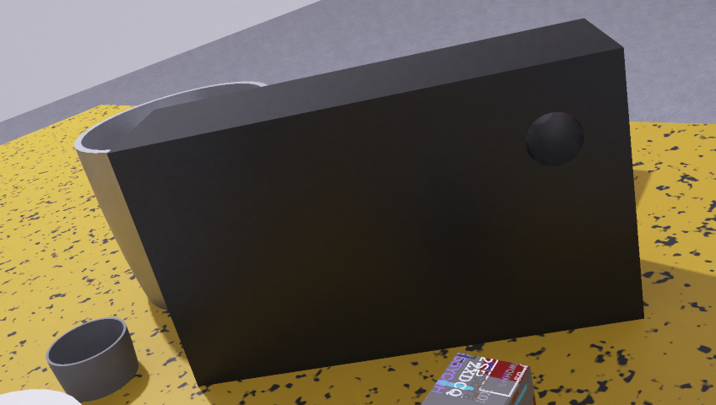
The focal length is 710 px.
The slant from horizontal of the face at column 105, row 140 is 90 deg.
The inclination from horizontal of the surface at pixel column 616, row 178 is 90 deg.
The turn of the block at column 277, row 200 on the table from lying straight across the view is 3 deg.
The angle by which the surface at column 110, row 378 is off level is 85 deg.
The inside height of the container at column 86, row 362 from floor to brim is 1.8cm.
